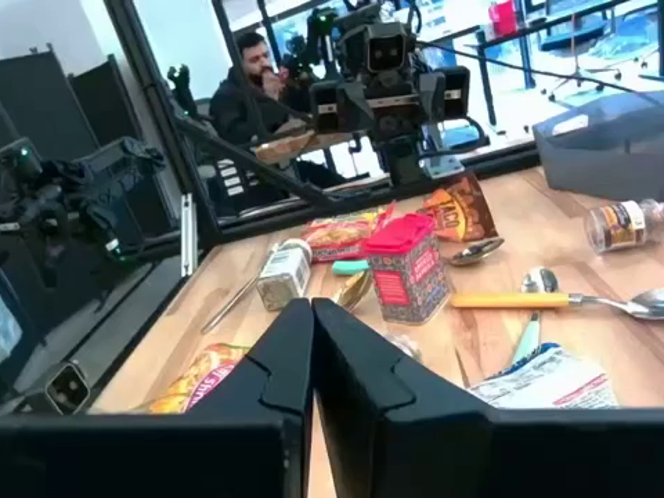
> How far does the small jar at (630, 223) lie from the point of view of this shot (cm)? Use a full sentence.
Measured from the camera, the small jar at (630, 223) is 39.2 centimeters away.
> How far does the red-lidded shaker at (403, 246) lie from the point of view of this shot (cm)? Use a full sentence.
Measured from the camera, the red-lidded shaker at (403, 246) is 38.8 centimeters away.
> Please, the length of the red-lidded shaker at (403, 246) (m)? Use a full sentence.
The object referred to as the red-lidded shaker at (403, 246) is roughly 0.097 meters long.
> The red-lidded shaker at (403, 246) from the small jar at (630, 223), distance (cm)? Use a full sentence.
The direct distance between the red-lidded shaker at (403, 246) and the small jar at (630, 223) works out to 20.3 centimeters.
